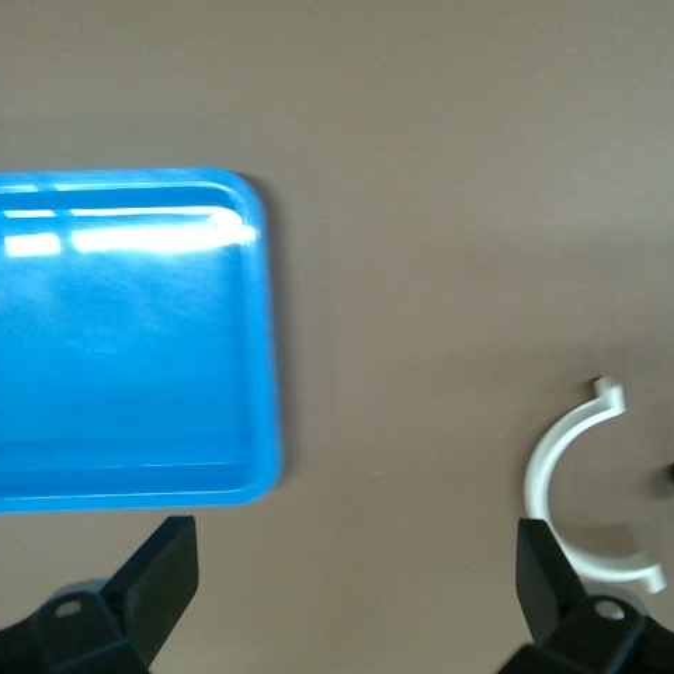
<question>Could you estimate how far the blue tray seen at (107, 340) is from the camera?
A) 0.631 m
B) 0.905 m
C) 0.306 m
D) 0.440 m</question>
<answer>D</answer>
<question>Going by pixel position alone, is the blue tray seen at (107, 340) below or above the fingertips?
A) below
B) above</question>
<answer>B</answer>
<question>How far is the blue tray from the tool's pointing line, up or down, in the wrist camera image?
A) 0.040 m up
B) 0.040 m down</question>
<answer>A</answer>
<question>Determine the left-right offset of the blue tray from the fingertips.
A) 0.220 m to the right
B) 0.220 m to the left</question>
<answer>B</answer>
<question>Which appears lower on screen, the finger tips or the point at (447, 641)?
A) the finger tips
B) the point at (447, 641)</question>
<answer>B</answer>
